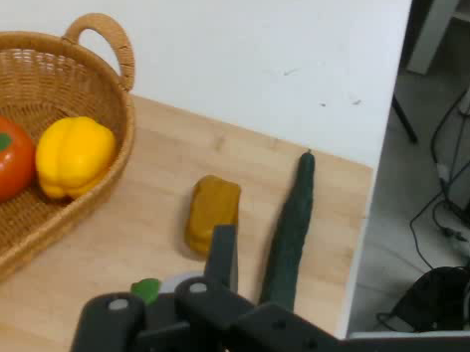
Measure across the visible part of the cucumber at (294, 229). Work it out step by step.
True size ≈ 3.3 cm
Edge pixels: (277, 226), (307, 232)
Size in pixels = √((307 − 277)² + (232 − 226)²) = 31 px
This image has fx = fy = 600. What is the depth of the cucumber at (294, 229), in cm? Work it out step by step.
Distance from the camera = focal length × true size ÷ size in pixels = 600 × 3.3 ÷ 31 = 63.9 cm
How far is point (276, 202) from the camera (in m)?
0.679
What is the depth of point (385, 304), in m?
1.326
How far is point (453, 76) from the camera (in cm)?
180.3
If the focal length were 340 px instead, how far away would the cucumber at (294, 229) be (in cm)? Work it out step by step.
Distance from the camera = focal length × true size ÷ size in pixels = 340 × 3.3 ÷ 31 = 36.2 cm
